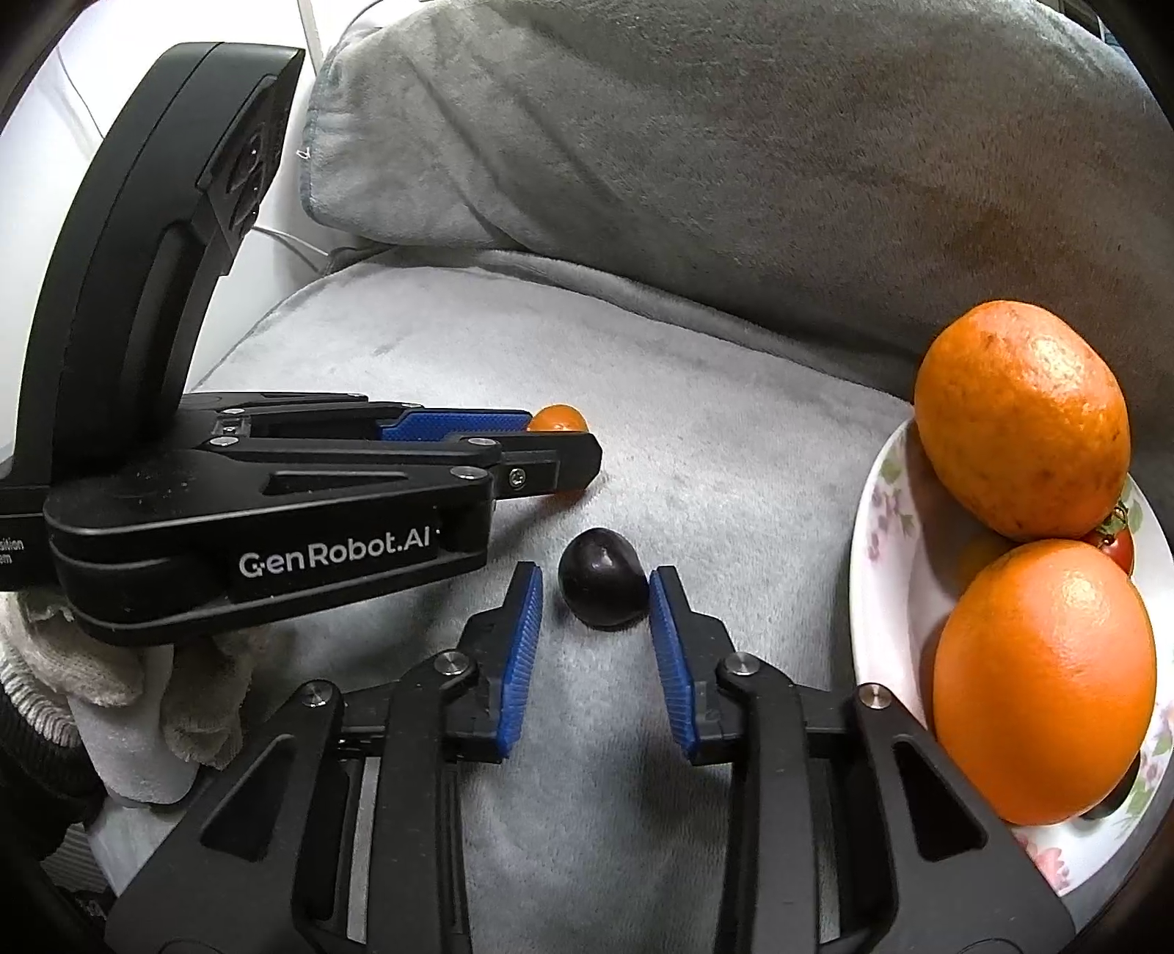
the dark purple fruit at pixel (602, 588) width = 0.9 in.
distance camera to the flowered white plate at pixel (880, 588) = 3.7 in.
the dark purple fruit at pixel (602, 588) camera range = 4.5 in.
